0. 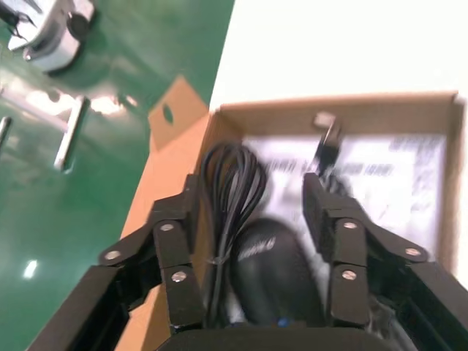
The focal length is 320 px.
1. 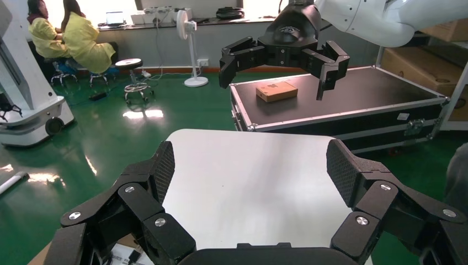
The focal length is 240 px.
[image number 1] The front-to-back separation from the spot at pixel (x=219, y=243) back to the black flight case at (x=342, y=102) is 108.3 cm.
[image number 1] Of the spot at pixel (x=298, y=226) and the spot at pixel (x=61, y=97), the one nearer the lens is the spot at pixel (x=298, y=226).
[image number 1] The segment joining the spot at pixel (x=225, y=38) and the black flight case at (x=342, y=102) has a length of 220.5 cm.
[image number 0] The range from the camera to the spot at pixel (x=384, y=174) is 22.8 cm.
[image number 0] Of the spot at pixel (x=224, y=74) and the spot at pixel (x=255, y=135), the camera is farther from the spot at pixel (x=224, y=74).
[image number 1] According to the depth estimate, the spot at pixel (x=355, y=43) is 312.1 cm from the camera.
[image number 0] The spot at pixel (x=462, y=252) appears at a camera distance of 19.1 cm.
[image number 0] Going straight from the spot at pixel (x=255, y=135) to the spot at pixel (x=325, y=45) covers 10.2 cm.
